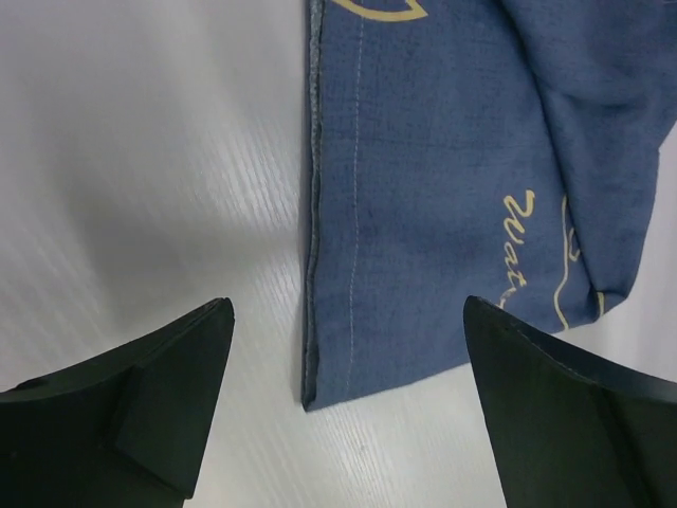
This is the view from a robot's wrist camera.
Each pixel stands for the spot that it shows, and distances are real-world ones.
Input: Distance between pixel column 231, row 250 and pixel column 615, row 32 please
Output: About 28.7 cm.
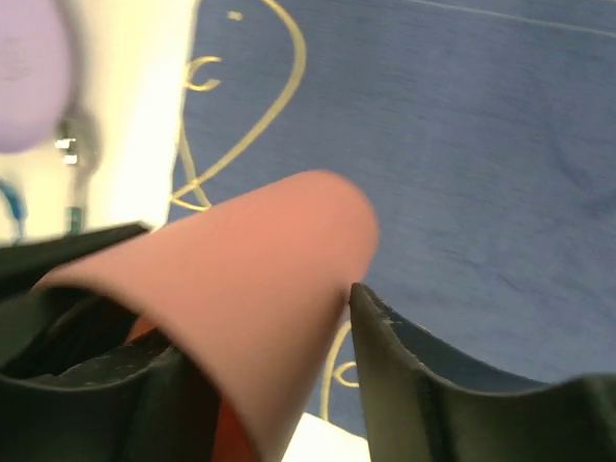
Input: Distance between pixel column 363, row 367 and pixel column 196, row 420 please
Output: About 5.2 cm.
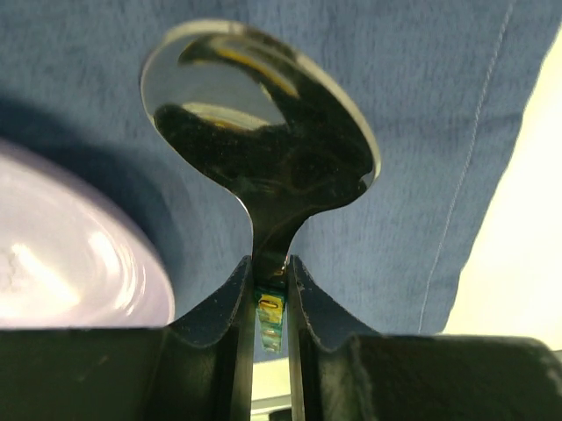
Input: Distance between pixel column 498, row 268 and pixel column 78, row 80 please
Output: About 26.5 cm.
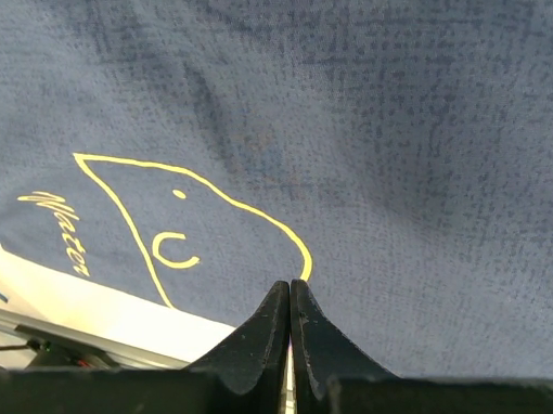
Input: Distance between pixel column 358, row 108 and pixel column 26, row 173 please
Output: About 20.7 cm.
